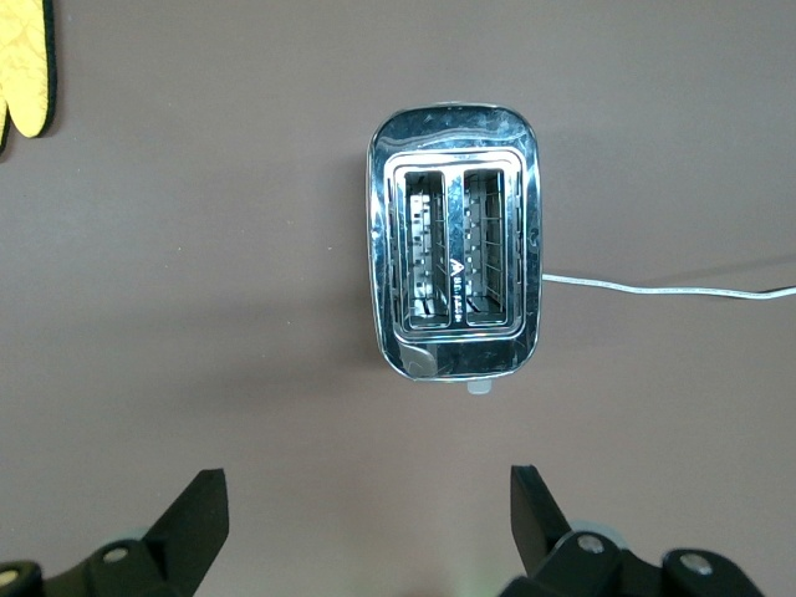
- Robot, how far are your fingertips from the toaster?
(A) 29 centimeters (B) 17 centimeters
- A
